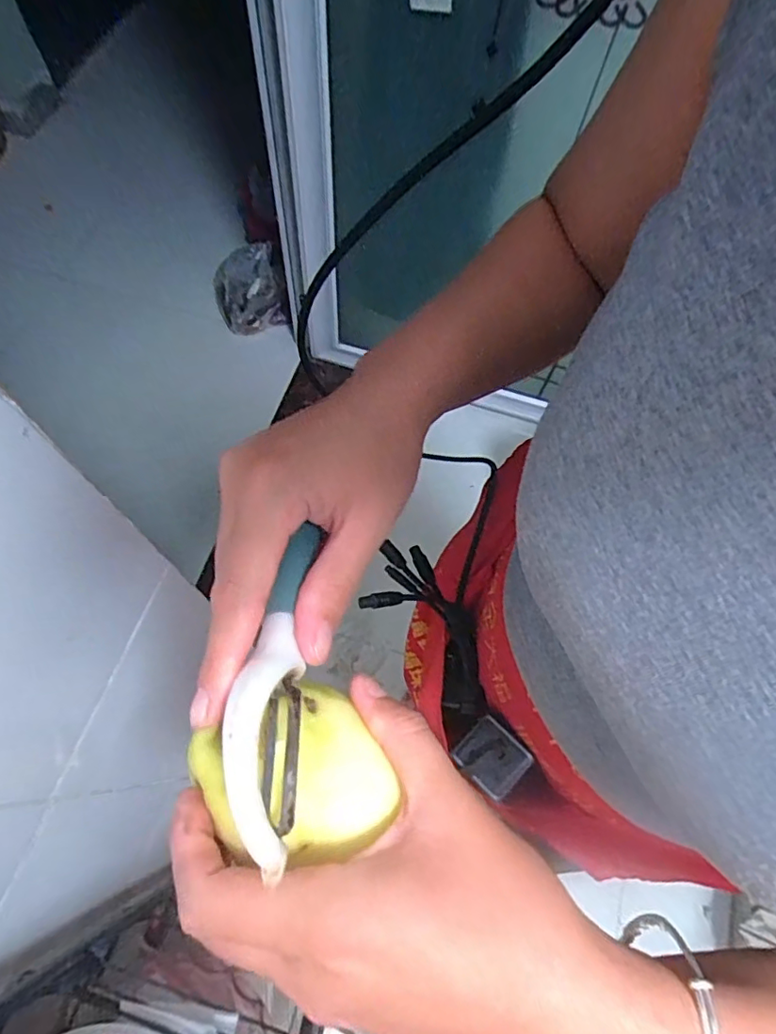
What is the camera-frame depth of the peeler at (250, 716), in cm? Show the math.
Opposite edges: (305, 523), (266, 883)
Physical span parallel to the image plane ≈ 12.9 cm
Span in the image = sqrt((305 - 266)^2 + (883 - 523)^2) = 362 px
Focal length ≈ 550 px
Distance = focal length * physical span / span in the image = 550 * 12.9 / 362 = 19.6 cm
